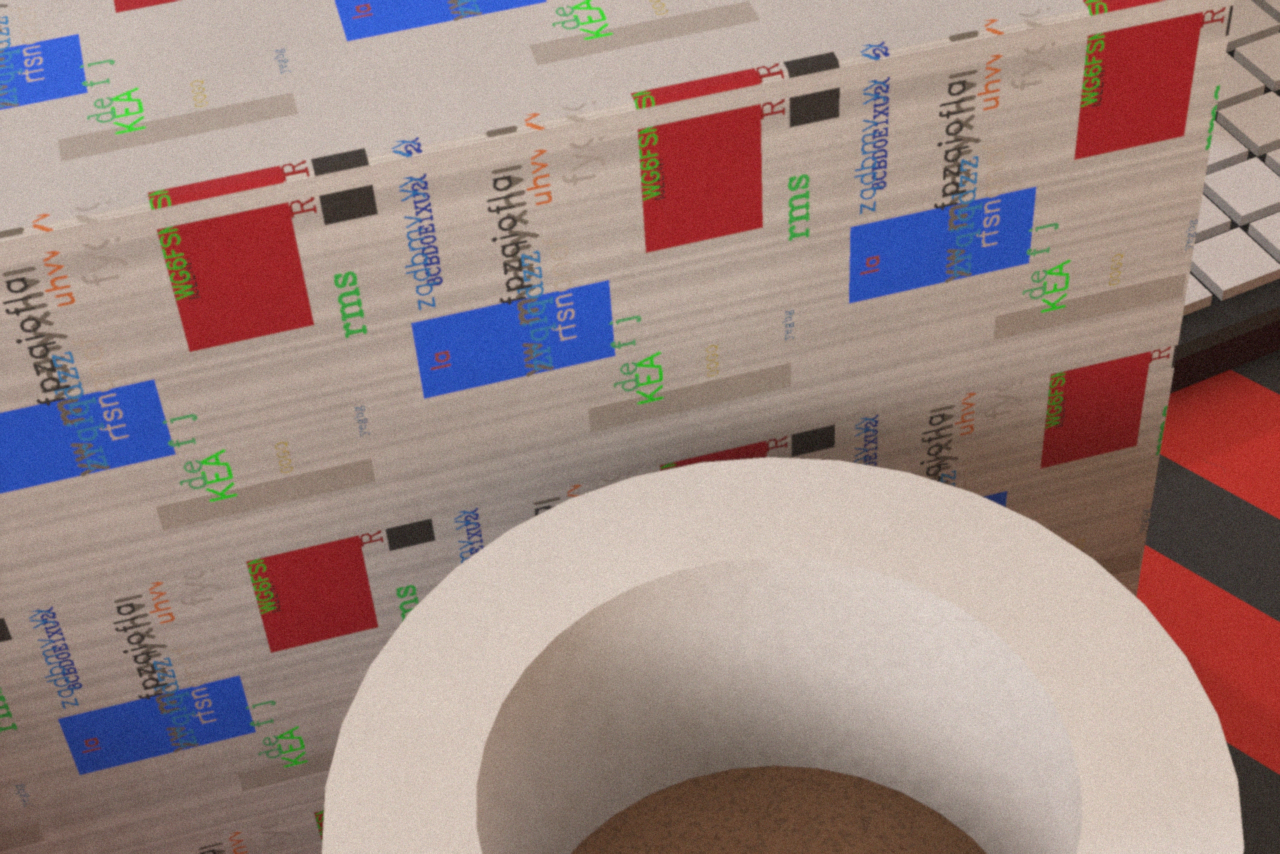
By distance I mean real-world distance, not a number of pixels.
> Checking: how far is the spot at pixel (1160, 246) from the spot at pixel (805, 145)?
6.6 centimetres
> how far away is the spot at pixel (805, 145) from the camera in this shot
30.1 centimetres
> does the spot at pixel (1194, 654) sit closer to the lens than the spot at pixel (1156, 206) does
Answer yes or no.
No
